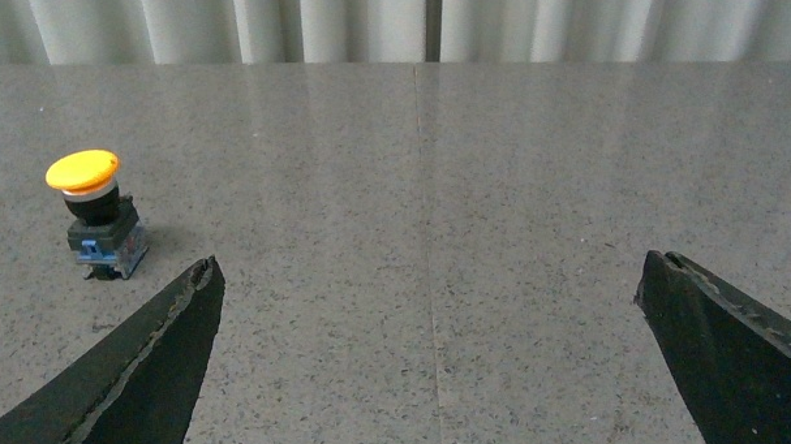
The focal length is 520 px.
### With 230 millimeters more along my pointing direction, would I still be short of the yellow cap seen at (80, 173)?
nope

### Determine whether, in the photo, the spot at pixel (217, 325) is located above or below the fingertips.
below

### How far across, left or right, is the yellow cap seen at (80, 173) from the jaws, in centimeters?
left: 18

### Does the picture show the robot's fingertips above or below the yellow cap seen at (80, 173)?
below

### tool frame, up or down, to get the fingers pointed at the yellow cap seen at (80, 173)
down

